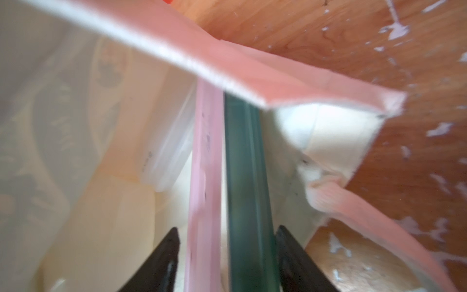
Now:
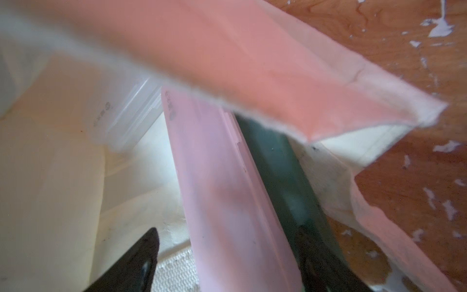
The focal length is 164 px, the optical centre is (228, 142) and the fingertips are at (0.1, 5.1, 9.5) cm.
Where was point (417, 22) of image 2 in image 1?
[376, 31]
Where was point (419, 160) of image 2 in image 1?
[417, 148]
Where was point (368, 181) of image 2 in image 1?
[374, 179]
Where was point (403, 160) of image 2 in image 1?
[401, 152]
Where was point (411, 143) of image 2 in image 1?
[403, 134]
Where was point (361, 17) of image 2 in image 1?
[328, 41]
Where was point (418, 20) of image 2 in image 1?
[376, 30]
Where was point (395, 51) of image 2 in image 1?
[364, 59]
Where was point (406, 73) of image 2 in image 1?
[379, 74]
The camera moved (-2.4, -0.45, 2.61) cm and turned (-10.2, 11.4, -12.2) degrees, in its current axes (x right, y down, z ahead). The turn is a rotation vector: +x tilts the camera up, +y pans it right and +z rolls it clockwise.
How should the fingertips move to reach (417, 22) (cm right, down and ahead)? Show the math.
In image 1: (376, 31)
Lens distortion: small
Without the rotation = (376, 31) rotated by (10.2, -11.4, 12.2) degrees = (359, 37)
Shift in x = 359 - 417 = -58 px
Pixels from centre = 359 - 228 = 131 px
Depth = (focal length · move right - pixels from centre · move ahead) / shift = (164 · (-2.4) - 131 · 2.61) / (-58) = (-393.6 - 341.91) / (-58) = -735.51 / (-58) = 12.7 cm
Right of the camera ≈ 14.8 cm
Down from the camera ≈ -8.7 cm
From the fingertips = (right, down, depth) - fingertips = (14.8, -8.7, 12.7) - (0.1, 5.1, 9.5) = (14.7, -13.8, 3.2) cm
Is that point where the fingertips would close? no
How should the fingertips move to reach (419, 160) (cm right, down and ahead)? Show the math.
In image 1: (417, 148)
Lens distortion: small
Without the rotation = (417, 148) rotated by (10.2, -11.4, 12.2) degrees = (352, 150)
Shift in x = 352 - 419 = -67 px
Pixels from centre = 352 - 228 = 124 px
Depth = (focal length · move right - pixels from centre · move ahead) / shift = (164 · (-2.4) - 124 · 2.61) / (-67) = (-393.6 - 323.64) / (-67) = -717.24 / (-67) = 10.7 cm
Right of the camera ≈ 12.6 cm
Down from the camera ≈ 1.1 cm
From the fingertips = (right, down, depth) - fingertips = (12.6, 1.1, 10.7) - (0.1, 5.1, 9.5) = (12.5, -4.0, 1.2) cm
Is that point where the fingertips would close? no
